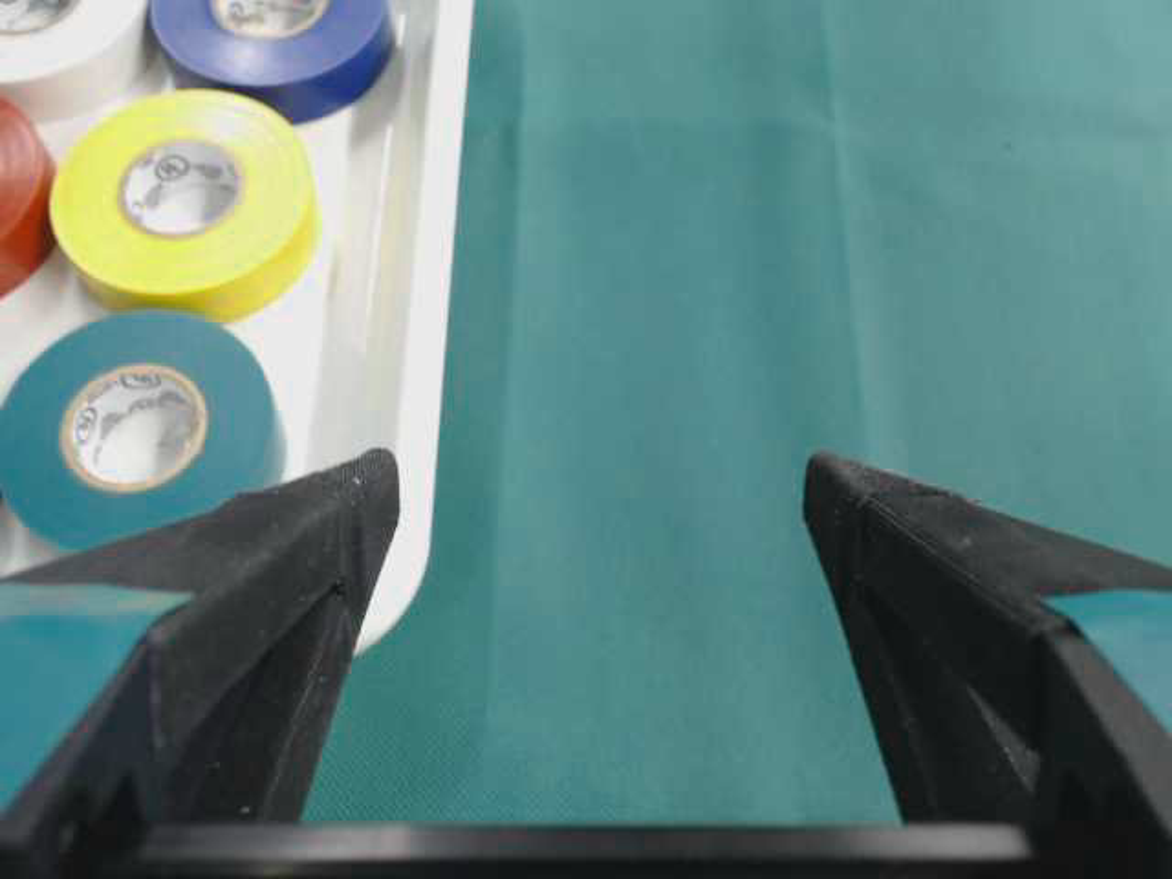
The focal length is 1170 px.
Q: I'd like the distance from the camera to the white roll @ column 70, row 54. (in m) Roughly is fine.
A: 0.36 meters.
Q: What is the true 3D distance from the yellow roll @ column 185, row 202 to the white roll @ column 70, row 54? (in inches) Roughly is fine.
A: 2 inches.
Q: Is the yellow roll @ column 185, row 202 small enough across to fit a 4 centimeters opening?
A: No.
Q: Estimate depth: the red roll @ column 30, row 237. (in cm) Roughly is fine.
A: 34 centimeters.
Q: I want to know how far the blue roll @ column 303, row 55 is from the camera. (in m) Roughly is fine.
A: 0.37 meters.
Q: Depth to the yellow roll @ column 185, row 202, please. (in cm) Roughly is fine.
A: 36 centimeters.
